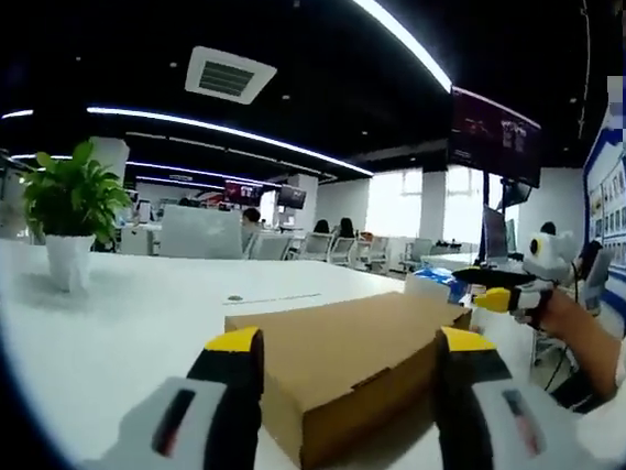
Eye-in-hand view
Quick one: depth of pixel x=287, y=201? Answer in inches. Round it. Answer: Approximately 155 inches.
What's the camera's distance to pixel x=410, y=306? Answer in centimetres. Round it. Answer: The camera is 30 centimetres from pixel x=410, y=306.
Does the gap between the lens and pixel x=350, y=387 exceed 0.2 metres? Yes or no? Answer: no
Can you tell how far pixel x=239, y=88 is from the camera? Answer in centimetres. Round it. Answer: Pixel x=239, y=88 sits about 227 centimetres away.
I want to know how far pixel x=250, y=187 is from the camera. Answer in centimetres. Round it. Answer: The depth is 361 centimetres.
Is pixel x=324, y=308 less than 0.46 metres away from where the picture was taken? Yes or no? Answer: yes
